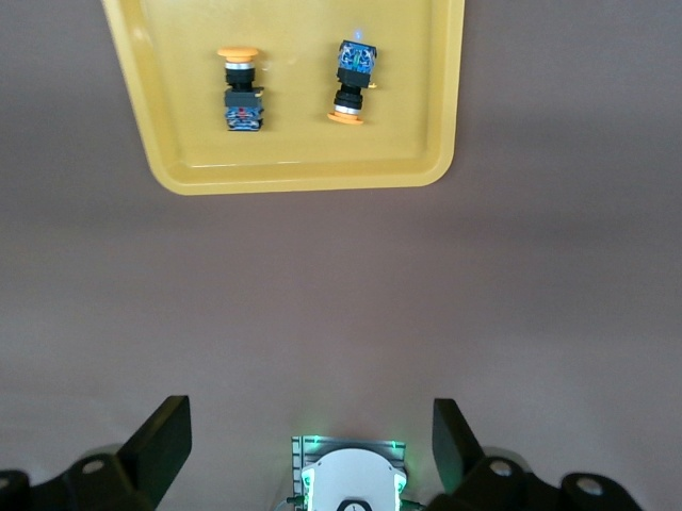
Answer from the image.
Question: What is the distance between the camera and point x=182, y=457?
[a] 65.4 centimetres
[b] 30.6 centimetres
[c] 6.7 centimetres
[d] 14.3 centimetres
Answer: [d] 14.3 centimetres

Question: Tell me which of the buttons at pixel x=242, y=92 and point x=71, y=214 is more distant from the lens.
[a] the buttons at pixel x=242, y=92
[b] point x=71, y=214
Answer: [b] point x=71, y=214

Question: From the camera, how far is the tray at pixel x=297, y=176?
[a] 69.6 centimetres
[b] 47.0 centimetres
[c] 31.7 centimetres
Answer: [b] 47.0 centimetres

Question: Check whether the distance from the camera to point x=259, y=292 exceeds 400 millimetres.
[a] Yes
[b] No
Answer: [a] Yes

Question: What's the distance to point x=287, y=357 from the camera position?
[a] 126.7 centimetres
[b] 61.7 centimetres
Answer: [b] 61.7 centimetres

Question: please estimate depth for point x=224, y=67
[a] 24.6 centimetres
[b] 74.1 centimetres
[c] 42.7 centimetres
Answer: [c] 42.7 centimetres

